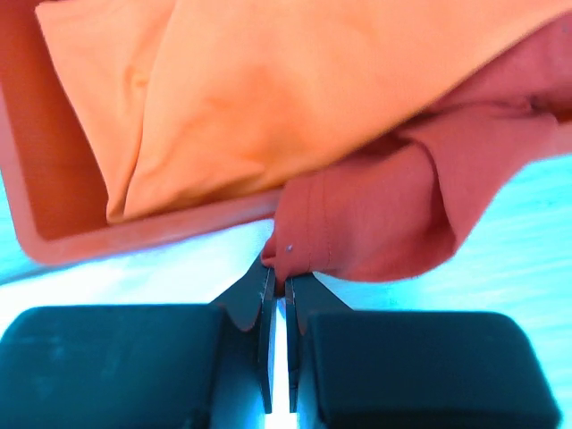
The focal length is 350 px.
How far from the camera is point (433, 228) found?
164 mm

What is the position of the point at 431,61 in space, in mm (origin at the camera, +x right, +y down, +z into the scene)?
(68, -72, 164)

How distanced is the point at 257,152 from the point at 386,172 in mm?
79

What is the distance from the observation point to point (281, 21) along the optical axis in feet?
0.61

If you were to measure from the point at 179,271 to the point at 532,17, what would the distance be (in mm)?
251

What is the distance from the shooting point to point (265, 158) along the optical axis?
0.20 meters

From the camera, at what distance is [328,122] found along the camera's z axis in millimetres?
182

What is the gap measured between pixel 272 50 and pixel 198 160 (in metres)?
0.07

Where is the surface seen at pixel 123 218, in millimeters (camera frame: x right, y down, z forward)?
(-101, 3, 216)

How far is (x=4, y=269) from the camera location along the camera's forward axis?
28.1cm

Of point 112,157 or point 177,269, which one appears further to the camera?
point 177,269

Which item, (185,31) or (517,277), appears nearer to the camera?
(185,31)

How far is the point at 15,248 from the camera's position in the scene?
0.28m

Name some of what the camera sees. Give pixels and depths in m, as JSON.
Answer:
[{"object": "bright orange t-shirt", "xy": [268, 89], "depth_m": 0.193}]

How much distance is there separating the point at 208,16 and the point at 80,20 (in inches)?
3.69

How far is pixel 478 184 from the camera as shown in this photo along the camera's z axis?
0.509 feet

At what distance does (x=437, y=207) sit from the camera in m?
0.16

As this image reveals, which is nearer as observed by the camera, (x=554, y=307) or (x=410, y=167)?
(x=410, y=167)
